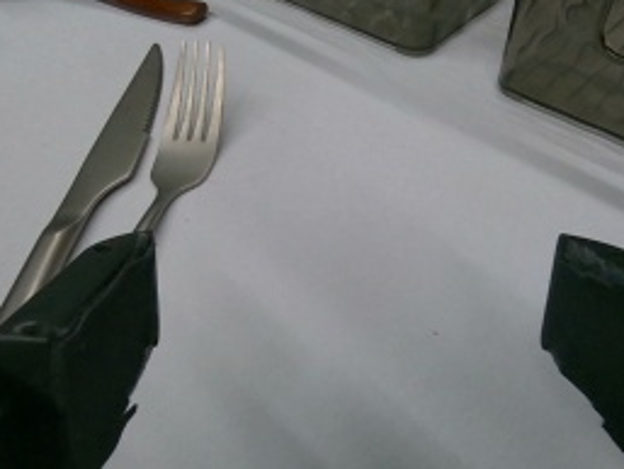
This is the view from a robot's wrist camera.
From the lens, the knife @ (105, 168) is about 7.8 in away.
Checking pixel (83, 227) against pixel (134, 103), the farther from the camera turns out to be pixel (134, 103).
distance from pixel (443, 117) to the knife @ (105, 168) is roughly 5.1 in
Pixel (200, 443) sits 5.2 in from the camera.
